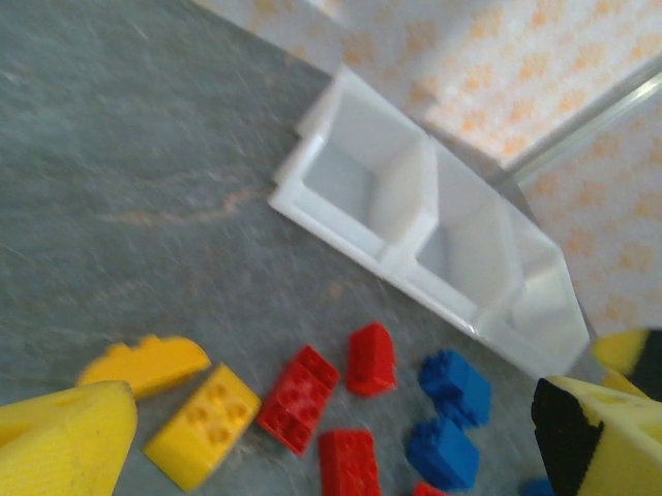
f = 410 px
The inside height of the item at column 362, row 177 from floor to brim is 77 mm.
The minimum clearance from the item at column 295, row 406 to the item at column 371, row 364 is 21 mm.
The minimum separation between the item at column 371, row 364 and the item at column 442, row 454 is 42 mm.
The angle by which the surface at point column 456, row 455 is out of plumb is 88°.
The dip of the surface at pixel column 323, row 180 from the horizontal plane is 1°.
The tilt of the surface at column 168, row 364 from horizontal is 2°.
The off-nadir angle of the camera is 51°.
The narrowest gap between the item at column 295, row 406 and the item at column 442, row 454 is 81 mm.
